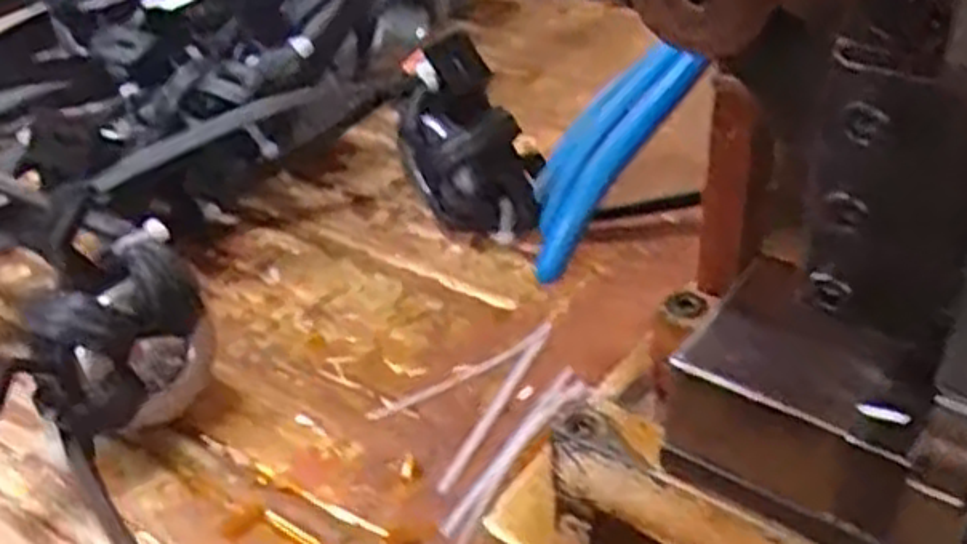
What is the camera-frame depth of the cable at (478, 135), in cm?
52.3
